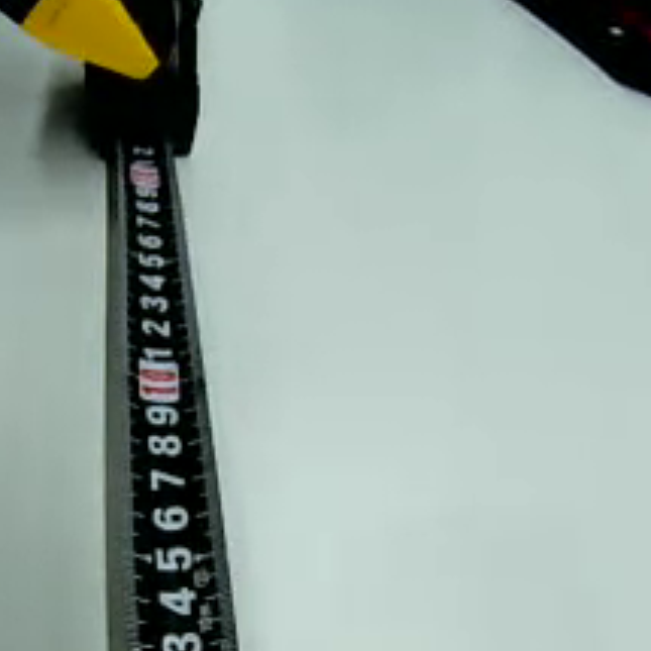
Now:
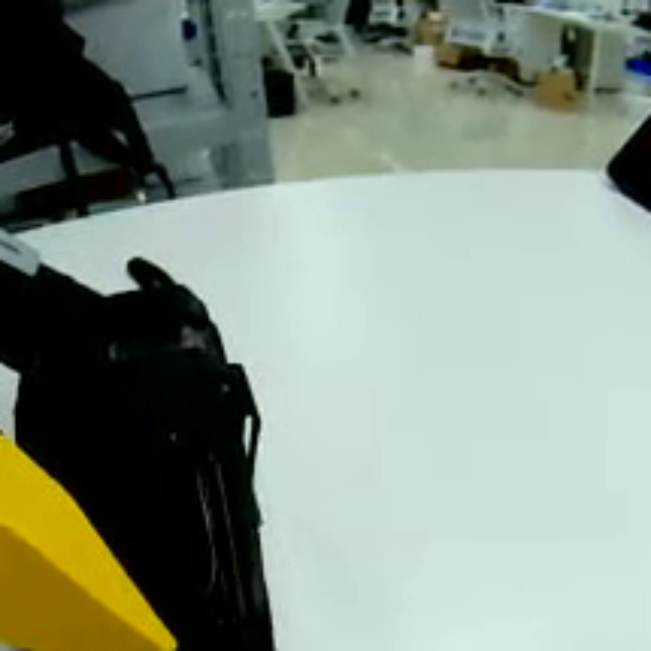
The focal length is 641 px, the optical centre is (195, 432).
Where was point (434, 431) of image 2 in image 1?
[309, 72]
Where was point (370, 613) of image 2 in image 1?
[257, 133]
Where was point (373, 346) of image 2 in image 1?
[276, 34]
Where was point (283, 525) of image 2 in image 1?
[206, 98]
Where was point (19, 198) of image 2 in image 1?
out of view
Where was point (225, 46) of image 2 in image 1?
out of view
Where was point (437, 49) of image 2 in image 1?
out of view
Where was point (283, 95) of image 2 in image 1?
out of view
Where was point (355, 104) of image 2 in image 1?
out of view
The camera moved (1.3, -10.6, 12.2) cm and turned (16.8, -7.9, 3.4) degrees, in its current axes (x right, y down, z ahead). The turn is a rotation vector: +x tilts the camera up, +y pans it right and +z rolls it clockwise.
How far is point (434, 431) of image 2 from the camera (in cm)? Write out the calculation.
In image 1: (309, 72)
Lens distortion: too large to triangulate
Estimated depth ≈ 21.8 cm
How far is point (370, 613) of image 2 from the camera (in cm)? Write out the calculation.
In image 1: (257, 133)
Lens distortion: too large to triangulate
Estimated depth ≈ 16.7 cm
